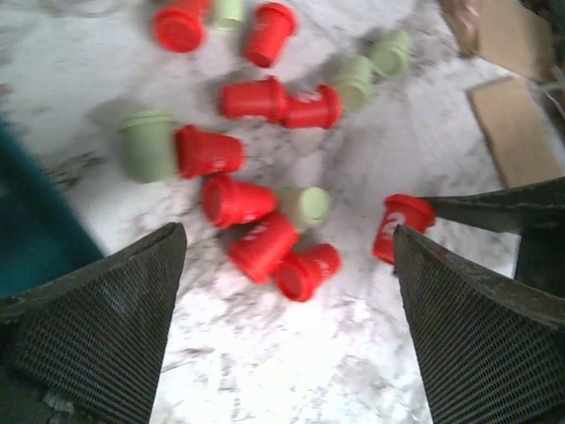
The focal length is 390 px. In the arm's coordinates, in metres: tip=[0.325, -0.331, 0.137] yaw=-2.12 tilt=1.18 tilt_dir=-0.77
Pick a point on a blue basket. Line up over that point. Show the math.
Blue basket: at (30, 241)
Where the gripper would land: (193, 255)
Offset right in the image: about -0.093 m
Offset up in the image: about 0.005 m
Image right, in the arm's axes = (cos(yaw), sin(yaw)) = (cos(-2.12), sin(-2.12)) = (-0.522, -0.853)
Image up, in the arm's axes = (-sin(yaw), cos(yaw)) = (0.853, -0.522)
Move = offset right * image right + offset up * image up = -0.093 * (-0.522, -0.853) + 0.005 * (0.853, -0.522) = (0.053, 0.077) m
Goal = tip + move = (0.325, -0.331) + (0.053, 0.077) = (0.378, -0.254) m
Distance to move = sqrt(0.053^2 + 0.077^2) = 0.093 m
Lined up to begin with (within 0.02 m)? 0.093 >= 0.02, so no
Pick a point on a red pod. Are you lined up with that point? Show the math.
Red pod: at (204, 152)
Where the gripper would land: (193, 255)
Offset right in the image: about -0.003 m
Offset up in the image: about 0.063 m
Image right, in the arm's axes = (cos(yaw), sin(yaw)) = (cos(-2.12), sin(-2.12)) = (-0.522, -0.853)
Image up, in the arm's axes = (-sin(yaw), cos(yaw)) = (0.853, -0.522)
Move = offset right * image right + offset up * image up = -0.003 * (-0.522, -0.853) + 0.063 * (0.853, -0.522) = (0.055, -0.030) m
Goal = tip + move = (0.325, -0.331) + (0.055, -0.030) = (0.380, -0.361) m
Distance to move = sqrt(0.055^2 + (-0.030)^2) = 0.063 m
Lined up (within 0.02 m)? 0.063 >= 0.02, so no
